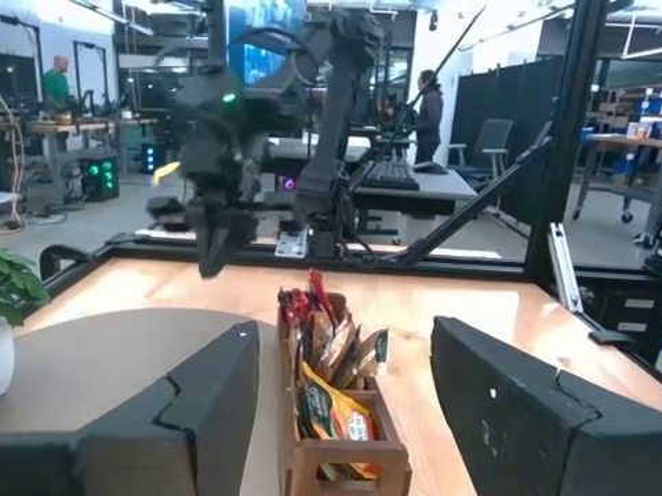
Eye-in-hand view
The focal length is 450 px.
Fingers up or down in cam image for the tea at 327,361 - Down.
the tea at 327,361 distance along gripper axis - 7 inches.
